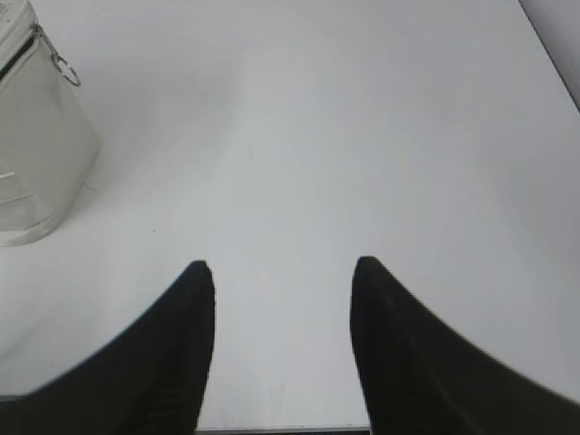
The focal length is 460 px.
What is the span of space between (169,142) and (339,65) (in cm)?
20.6

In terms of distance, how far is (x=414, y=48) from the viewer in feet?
1.711

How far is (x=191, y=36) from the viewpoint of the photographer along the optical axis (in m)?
0.546

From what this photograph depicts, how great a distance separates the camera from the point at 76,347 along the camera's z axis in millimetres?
350

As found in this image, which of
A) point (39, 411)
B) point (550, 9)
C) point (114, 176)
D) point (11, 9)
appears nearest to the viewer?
point (39, 411)

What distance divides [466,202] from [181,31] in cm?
38.3

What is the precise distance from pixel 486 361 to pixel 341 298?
0.955 feet

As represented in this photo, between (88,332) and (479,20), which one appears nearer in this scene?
(88,332)

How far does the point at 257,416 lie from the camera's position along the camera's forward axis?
0.321 metres

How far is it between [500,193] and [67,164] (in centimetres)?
38.0

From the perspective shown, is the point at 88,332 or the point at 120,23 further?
the point at 120,23

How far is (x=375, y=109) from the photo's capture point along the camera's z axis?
1.550 feet

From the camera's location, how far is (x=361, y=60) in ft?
1.684

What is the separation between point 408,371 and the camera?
0.076 metres

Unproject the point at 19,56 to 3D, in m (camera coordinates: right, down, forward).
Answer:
(-0.189, -0.112, 0.321)

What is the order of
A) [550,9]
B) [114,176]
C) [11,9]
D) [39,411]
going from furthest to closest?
[550,9] > [114,176] > [11,9] > [39,411]

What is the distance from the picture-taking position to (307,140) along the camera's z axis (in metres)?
0.452

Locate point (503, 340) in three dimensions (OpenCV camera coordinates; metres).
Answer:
(0.155, 0.089, 0.343)

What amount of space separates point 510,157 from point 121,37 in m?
0.452

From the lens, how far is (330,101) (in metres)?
0.481

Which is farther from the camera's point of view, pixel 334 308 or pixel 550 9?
pixel 550 9

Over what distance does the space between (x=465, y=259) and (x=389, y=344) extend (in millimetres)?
316

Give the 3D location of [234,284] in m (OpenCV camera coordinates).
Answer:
(-0.044, 0.054, 0.373)
